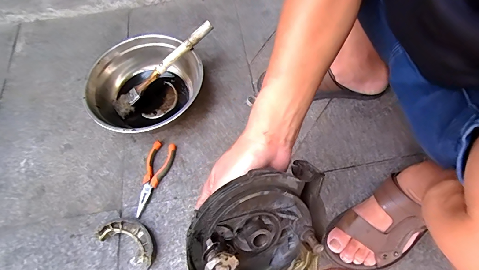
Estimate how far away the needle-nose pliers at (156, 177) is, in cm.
57.9
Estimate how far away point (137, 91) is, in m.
0.62
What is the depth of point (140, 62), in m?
0.60
